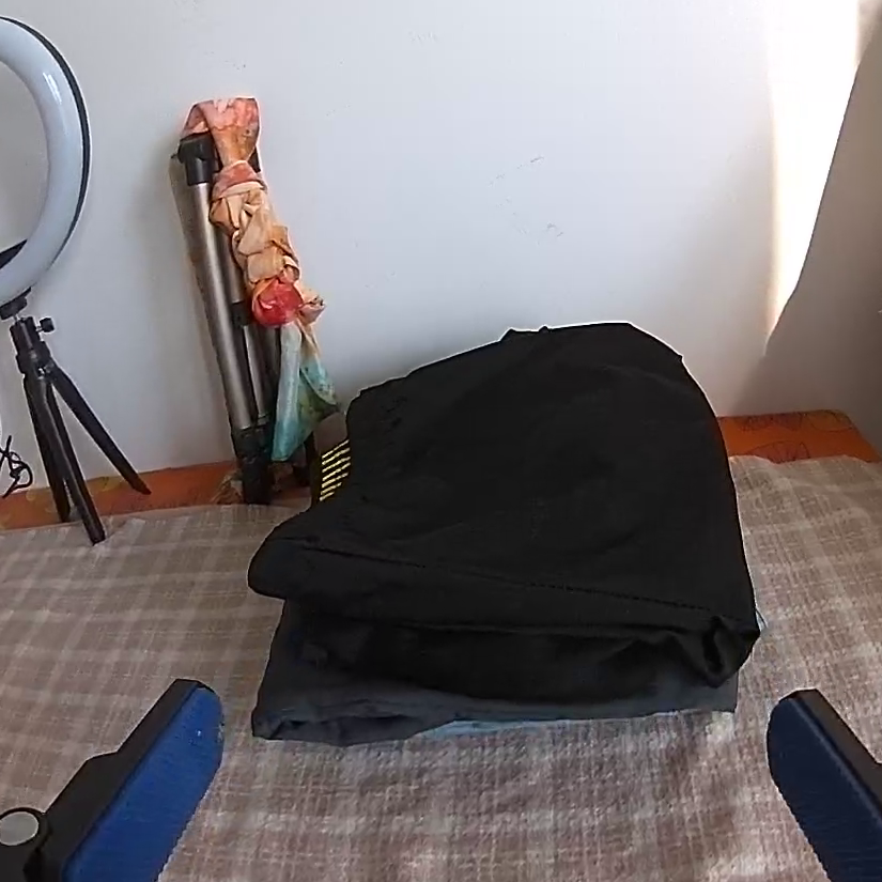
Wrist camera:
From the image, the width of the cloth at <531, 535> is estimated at 24.0 cm.
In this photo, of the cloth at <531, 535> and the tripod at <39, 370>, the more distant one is the tripod.
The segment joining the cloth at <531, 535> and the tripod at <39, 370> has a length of 44.9 cm.
